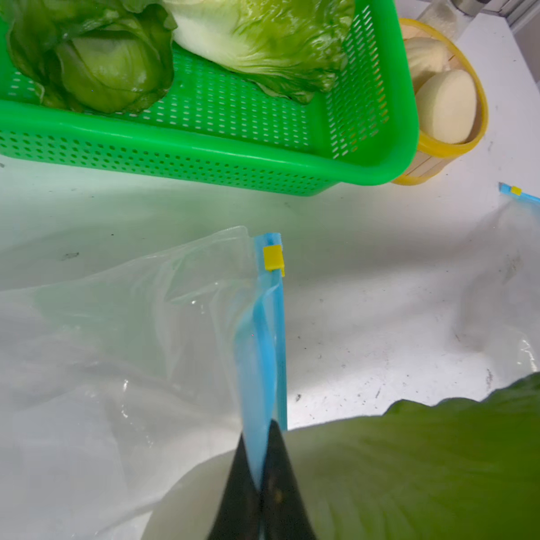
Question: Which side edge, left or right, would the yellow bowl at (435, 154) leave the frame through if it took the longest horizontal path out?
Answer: Left

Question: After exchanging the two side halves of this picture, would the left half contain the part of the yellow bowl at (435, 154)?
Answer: Yes

